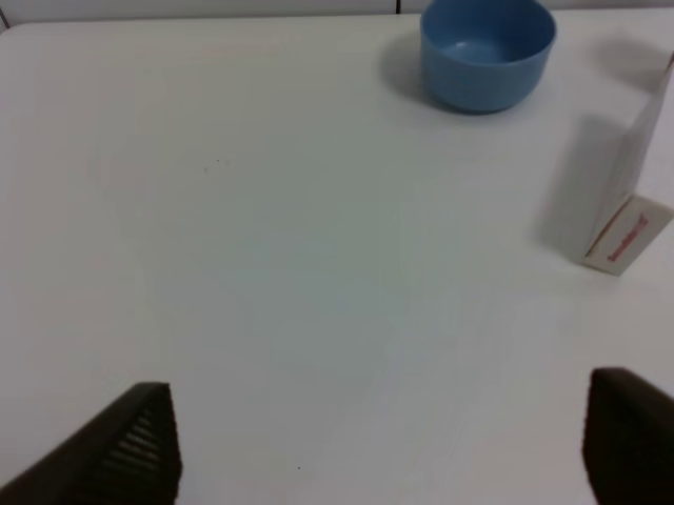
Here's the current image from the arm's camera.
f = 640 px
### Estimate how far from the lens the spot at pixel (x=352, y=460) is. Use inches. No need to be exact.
Around 14 in.

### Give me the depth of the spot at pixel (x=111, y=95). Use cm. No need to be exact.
Around 60 cm.

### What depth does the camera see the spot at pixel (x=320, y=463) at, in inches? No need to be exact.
Around 14 in.

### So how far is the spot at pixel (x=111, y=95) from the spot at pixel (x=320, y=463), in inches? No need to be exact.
Around 16 in.

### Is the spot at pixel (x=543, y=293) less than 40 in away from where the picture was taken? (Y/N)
Y.

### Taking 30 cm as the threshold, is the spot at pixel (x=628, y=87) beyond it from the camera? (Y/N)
Y.

